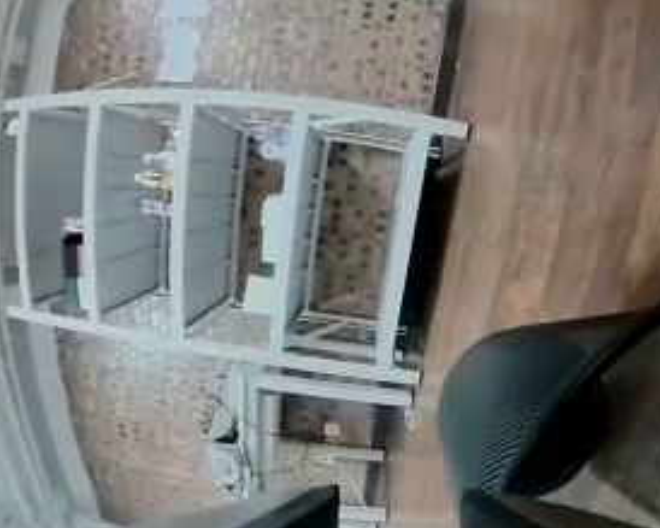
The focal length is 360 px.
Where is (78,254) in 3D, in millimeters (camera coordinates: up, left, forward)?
(65, 1067, 1454)

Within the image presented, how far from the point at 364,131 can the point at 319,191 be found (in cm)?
36.3

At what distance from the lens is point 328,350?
1.855m

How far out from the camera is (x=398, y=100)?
1.695 meters

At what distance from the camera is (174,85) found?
1820 mm

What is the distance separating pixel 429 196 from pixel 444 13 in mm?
922

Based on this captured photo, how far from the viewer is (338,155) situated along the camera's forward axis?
1.771m

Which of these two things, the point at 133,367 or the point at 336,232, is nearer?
the point at 336,232

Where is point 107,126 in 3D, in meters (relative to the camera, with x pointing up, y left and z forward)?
(0.560, 0.901, 1.387)

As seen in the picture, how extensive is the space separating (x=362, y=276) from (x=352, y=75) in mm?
987

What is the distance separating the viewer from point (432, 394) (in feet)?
3.596

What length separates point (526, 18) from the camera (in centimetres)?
72.7

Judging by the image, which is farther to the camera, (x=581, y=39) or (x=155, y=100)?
(x=155, y=100)

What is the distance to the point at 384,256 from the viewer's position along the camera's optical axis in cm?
183.0

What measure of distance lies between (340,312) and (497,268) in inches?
49.61

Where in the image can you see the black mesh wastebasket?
(560, 396)

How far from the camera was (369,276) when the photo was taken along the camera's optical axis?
1.858m

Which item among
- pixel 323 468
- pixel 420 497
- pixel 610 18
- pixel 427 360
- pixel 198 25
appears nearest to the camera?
pixel 610 18
